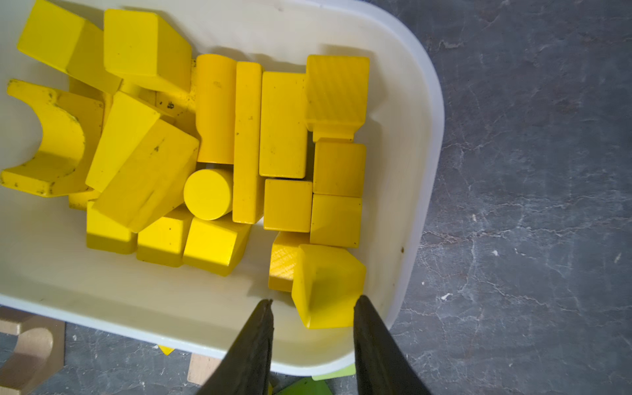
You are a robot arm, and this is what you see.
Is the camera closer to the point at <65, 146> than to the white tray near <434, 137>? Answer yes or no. No.
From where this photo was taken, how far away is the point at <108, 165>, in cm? 14.0 cm.
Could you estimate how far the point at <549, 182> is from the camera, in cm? 16.1 cm.
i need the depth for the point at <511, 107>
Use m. 0.157 m.
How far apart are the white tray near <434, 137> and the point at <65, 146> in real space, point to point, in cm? 21.8 cm.
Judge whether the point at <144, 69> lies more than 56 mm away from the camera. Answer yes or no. Yes.
